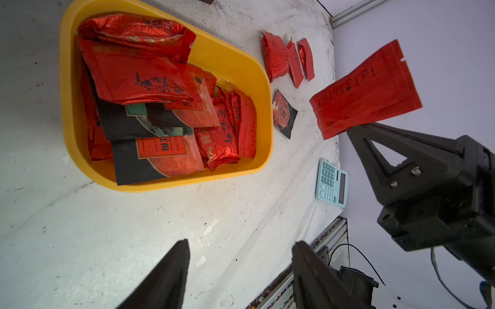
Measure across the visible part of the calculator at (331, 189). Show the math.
True span: about 11.7 cm
Edges: (330, 203), (334, 166)
Span in pixels = sqrt((334 - 330)^2 + (203 - 166)^2) = 37 px
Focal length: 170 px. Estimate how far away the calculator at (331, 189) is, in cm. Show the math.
Distance = focal length * true span / span in pixels = 170 * 11.7 / 37 = 53.8 cm
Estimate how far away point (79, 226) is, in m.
0.176
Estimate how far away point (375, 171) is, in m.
0.178
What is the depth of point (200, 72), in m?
0.250
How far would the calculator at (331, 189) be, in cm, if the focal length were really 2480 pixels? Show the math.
Distance = focal length * true span / span in pixels = 2480 * 11.7 / 37 = 784.2 cm
